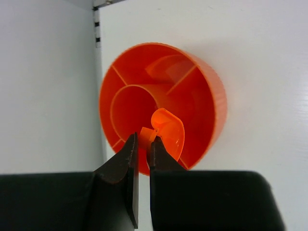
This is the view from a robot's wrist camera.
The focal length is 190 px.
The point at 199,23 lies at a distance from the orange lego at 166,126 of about 17.8 centimeters.
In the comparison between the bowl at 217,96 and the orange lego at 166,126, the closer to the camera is the orange lego.
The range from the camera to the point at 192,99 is 24.7 centimeters.
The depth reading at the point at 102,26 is 34.4 centimeters.
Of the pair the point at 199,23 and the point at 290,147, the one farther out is the point at 199,23.
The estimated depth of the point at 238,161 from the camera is 25.5 centimeters.
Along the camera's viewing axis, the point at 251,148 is 24.4 centimeters out.
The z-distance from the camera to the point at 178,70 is 26.9 centimeters.
